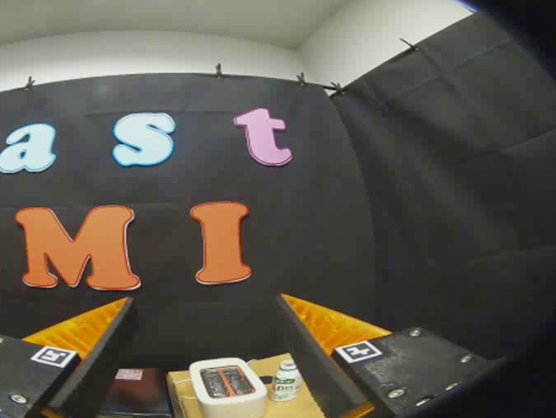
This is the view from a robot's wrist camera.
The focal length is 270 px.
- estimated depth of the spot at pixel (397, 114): 117 centimetres
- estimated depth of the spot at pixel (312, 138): 120 centimetres
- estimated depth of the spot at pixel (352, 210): 117 centimetres
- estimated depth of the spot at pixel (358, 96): 140 centimetres
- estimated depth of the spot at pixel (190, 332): 72 centimetres
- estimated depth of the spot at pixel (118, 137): 80 centimetres
